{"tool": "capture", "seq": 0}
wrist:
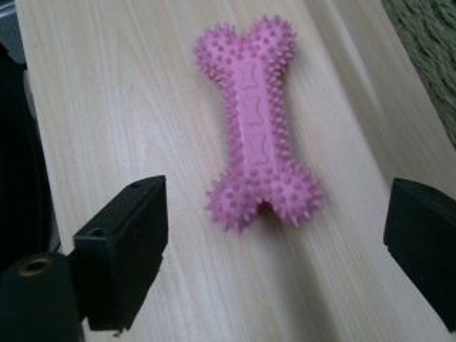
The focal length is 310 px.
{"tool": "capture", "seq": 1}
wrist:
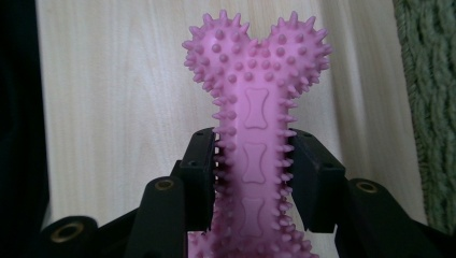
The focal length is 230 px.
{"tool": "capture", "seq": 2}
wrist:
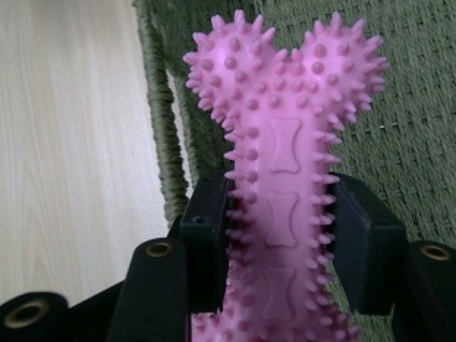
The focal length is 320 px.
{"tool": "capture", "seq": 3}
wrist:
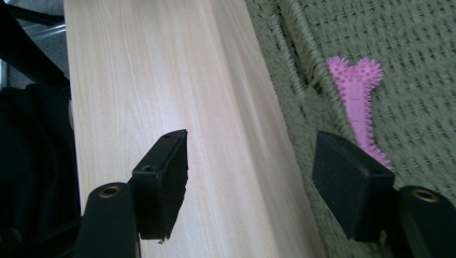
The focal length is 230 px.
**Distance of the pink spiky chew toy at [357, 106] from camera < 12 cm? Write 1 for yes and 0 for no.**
0

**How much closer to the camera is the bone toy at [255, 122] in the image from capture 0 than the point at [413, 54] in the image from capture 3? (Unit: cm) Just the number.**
8

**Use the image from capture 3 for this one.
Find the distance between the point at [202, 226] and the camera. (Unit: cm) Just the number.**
23

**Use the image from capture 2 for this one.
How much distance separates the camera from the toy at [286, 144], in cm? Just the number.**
8

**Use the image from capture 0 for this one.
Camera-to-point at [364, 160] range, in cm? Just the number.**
17

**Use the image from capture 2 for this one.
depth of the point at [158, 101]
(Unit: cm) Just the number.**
14

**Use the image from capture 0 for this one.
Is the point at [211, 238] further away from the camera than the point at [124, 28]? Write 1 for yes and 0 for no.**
0

